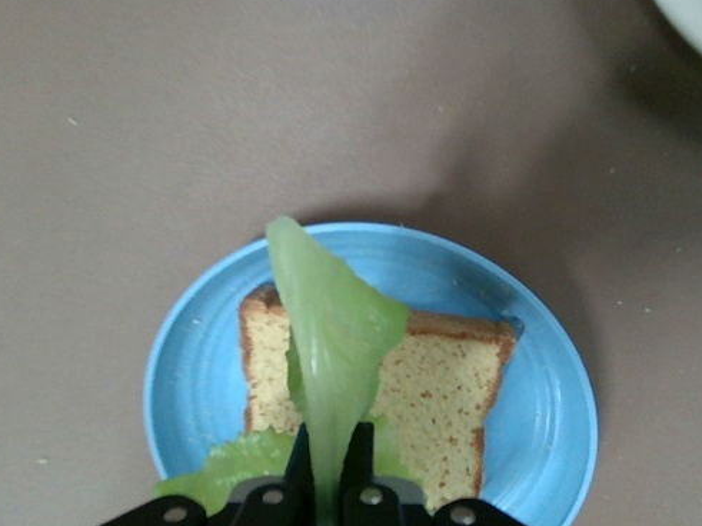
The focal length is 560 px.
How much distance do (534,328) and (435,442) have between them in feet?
0.207

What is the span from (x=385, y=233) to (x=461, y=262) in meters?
0.033

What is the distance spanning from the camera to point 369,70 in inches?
9.01

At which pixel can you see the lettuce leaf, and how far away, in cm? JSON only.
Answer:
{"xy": [329, 338], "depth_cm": 16.3}

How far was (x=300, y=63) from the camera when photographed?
0.764 feet

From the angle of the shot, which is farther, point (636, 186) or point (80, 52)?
point (80, 52)

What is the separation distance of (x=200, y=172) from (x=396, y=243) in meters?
0.097

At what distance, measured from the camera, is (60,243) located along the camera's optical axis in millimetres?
280

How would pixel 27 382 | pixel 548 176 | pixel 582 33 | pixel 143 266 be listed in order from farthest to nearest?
pixel 27 382 → pixel 143 266 → pixel 548 176 → pixel 582 33

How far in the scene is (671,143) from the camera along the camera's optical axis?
0.216 m

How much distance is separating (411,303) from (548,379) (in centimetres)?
6.9

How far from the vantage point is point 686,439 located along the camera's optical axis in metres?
0.257

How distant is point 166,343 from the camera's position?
0.257 meters

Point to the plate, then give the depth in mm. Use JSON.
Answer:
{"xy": [544, 395], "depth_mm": 245}

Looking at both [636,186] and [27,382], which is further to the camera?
[27,382]

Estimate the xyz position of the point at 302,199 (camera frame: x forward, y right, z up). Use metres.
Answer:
(0.251, -0.022, 0.029)

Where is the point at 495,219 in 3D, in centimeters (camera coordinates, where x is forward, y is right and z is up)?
(23.9, 6.3, 1.9)

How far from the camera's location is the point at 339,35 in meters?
0.226

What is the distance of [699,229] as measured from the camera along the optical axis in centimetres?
22.5

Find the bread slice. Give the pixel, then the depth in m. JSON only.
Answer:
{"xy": [435, 390], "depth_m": 0.218}
